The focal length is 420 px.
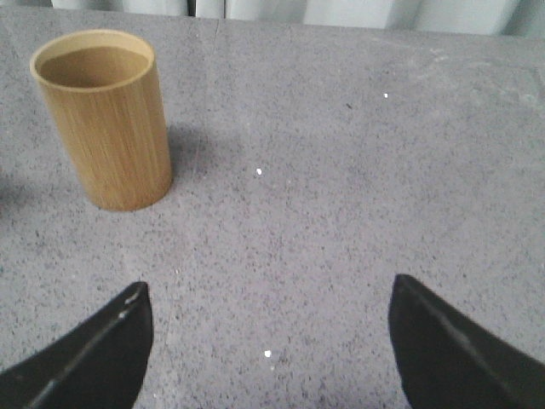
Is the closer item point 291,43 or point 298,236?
point 298,236

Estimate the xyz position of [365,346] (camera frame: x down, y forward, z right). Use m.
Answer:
(0.109, 0.303, 0.069)

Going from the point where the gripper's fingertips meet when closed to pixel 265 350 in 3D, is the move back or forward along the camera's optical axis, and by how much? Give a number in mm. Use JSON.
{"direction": "forward", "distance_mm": 179}

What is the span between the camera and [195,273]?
331 mm

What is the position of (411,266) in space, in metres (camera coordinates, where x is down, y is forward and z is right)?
(0.059, 0.350, 0.118)

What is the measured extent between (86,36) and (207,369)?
0.833ft

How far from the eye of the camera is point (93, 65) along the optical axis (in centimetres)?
32.7

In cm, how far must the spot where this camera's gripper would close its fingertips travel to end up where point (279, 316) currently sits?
20.5

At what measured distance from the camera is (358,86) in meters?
0.517

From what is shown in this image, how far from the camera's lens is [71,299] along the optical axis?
0.310 meters

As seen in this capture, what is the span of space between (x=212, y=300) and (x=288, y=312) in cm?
5.8

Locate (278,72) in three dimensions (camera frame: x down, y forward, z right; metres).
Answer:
(-0.153, 0.526, 0.012)

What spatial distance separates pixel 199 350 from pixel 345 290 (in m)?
0.119

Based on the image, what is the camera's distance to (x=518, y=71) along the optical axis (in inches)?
22.19

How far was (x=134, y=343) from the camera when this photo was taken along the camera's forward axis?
0.098 metres

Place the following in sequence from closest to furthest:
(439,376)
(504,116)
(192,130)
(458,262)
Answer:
(439,376) < (458,262) < (192,130) < (504,116)

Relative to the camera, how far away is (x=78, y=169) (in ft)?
1.087

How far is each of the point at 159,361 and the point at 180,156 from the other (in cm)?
20.0

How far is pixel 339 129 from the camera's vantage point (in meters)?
0.460

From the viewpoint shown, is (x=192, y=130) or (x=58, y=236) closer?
(x=58, y=236)

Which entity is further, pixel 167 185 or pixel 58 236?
pixel 167 185

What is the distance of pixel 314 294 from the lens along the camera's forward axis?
327 mm

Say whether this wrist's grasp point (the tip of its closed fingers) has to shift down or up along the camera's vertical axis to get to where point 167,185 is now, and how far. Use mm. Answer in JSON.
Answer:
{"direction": "up", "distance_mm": 40}

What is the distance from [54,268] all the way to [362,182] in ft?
0.912

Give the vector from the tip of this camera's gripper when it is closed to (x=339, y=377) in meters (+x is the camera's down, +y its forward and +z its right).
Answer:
(0.093, 0.171, 0.044)

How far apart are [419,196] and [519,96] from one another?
24.0 centimetres

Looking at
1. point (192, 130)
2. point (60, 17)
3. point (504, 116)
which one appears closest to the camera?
point (192, 130)
